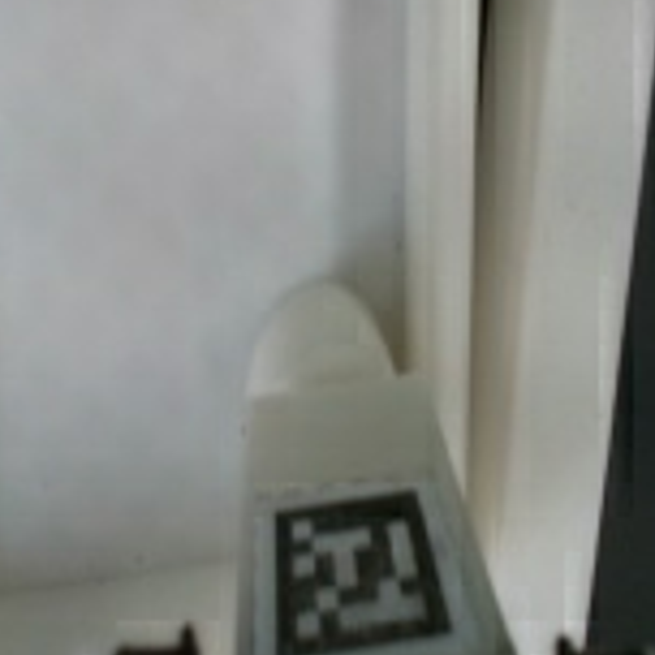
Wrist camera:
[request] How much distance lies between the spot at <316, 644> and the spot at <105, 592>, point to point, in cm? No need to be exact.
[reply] 8 centimetres
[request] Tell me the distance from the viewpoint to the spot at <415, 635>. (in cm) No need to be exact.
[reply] 7 centimetres
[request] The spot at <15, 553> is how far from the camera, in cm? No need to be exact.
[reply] 14 centimetres
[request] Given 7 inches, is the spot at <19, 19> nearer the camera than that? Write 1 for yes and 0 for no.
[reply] 1
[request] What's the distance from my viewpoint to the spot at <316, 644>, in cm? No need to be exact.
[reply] 7 centimetres
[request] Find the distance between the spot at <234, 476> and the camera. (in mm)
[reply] 146 millimetres
